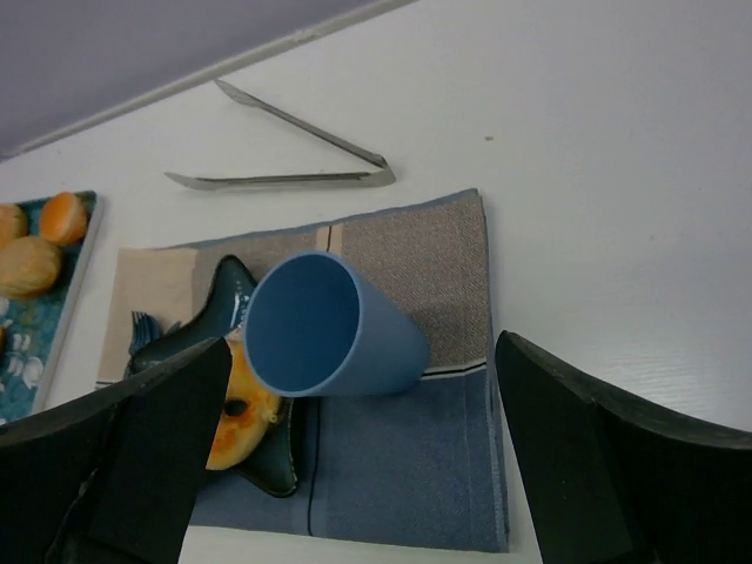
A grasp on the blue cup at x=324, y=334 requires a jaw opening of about 11 centimeters.
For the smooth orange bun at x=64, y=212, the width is 6 centimeters.
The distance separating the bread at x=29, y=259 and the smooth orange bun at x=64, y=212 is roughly 7 centimeters.
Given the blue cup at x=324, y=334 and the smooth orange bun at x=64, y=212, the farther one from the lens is the smooth orange bun.
